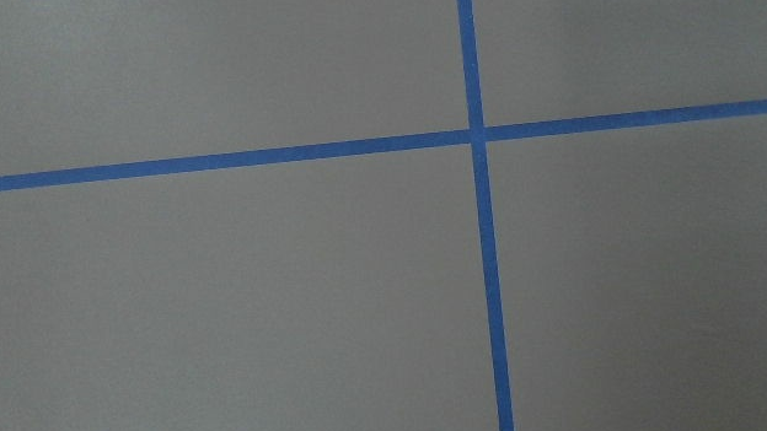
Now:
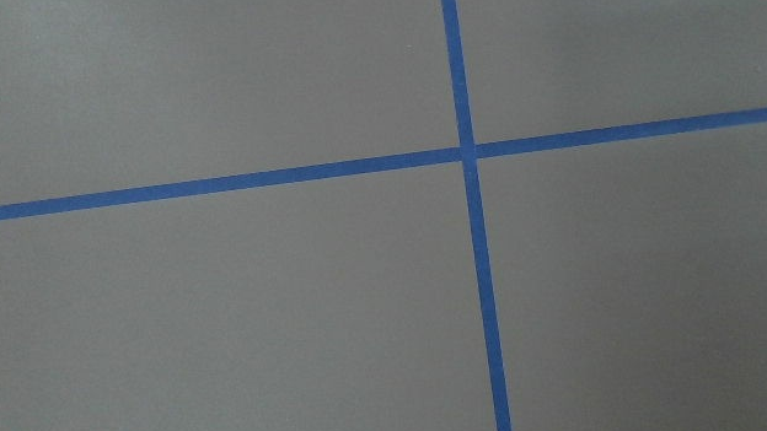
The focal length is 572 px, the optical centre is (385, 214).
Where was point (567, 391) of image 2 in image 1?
[569, 376]
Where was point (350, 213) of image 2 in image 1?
[357, 192]
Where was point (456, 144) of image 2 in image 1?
[466, 126]
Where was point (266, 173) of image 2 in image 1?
[273, 150]
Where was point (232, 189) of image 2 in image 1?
[239, 166]
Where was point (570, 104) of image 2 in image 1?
[582, 89]
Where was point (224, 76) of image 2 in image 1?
[233, 51]
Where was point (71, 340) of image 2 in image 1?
[75, 313]
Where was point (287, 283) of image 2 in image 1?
[291, 261]
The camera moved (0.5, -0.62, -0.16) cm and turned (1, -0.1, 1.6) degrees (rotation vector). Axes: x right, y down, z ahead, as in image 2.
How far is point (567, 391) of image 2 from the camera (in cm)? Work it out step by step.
Same point in image 1: (569, 376)
Lens distortion: small
Without the rotation = (569, 376) rotated by (-1, 0.1, -1.6) degrees = (576, 382)
Disparity in x = 576 - 567 = 9 px, too small to triangulate
Depth by eye ≈ 39.1 cm
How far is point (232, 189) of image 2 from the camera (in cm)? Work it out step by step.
Same point in image 1: (239, 166)
Lens distortion: small
Without the rotation = (239, 166) rotated by (-1, 0.1, -1.6) degrees = (239, 180)
Disparity in y = 180 - 189 = -9 px, too small to triangulate
Depth by eye ≈ 39.5 cm
